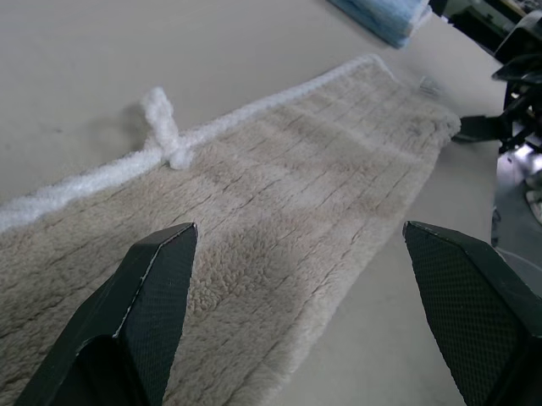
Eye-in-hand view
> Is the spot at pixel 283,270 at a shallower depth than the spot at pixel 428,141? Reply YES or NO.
YES
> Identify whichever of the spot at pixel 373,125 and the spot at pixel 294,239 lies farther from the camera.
the spot at pixel 373,125
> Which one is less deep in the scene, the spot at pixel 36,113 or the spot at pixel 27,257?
the spot at pixel 27,257
